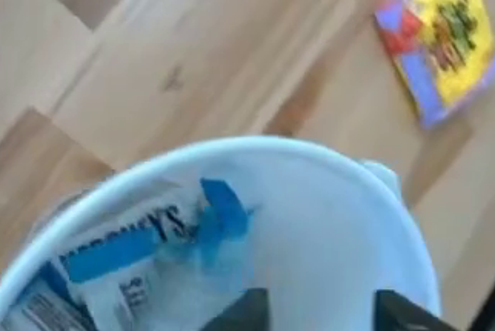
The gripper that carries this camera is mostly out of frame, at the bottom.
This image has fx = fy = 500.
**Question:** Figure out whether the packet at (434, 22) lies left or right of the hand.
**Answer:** right

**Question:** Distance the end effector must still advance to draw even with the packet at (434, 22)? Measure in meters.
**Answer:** approximately 0.214 metres

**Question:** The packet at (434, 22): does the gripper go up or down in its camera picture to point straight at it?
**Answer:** up

